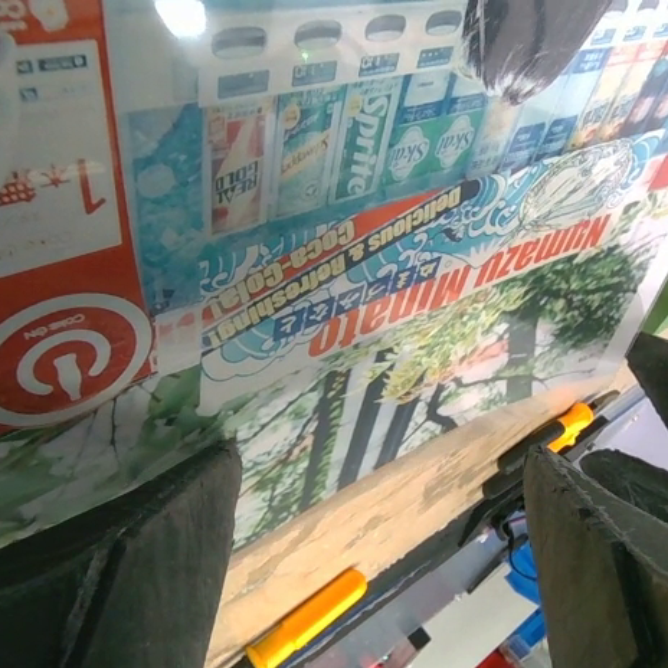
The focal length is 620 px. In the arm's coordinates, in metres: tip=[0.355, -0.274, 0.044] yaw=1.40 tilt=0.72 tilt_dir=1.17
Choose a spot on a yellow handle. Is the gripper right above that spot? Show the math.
Yellow handle: pixel (331, 601)
Going straight down, the gripper lands at: (320, 383)
Error right in the picture ≈ -0.021 m
Error up in the picture ≈ -0.217 m
Picture right, in the arm's axes = (cos(yaw), sin(yaw)) = (cos(1.40), sin(1.40)) = (0.170, 0.985)
Picture up, in the arm's axes = (-sin(yaw), cos(yaw)) = (-0.985, 0.170)
Move = error right × picture right + error up × picture up = -0.021 × (0.170, 0.985) + (-0.217) × (-0.985, 0.170) = (0.210, -0.058) m
Goal = tip + move = (0.355, -0.274) + (0.210, -0.058) = (0.565, -0.332) m
Distance to move = √(0.210² + (-0.058)²) = 0.218 m
Lined up (within 0.02 m)? 0.218 ≥ 0.02, so no
